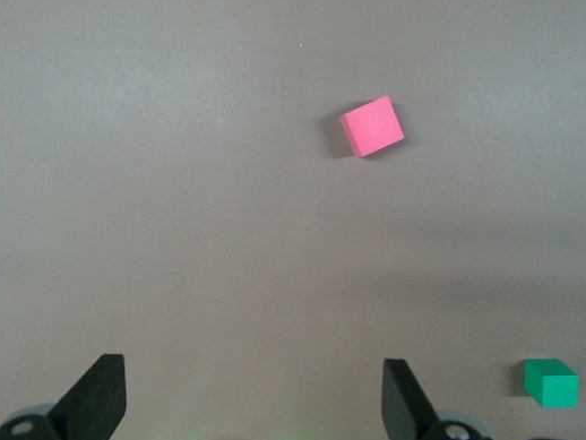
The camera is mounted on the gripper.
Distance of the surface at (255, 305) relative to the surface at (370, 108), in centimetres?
~33.0 centimetres
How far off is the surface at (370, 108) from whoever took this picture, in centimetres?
~55.6 centimetres
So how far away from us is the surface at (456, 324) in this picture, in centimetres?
~66.6 centimetres
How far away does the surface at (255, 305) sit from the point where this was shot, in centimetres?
~66.2 centimetres
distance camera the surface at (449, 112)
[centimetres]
~61.5 centimetres
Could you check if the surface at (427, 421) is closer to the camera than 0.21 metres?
Yes
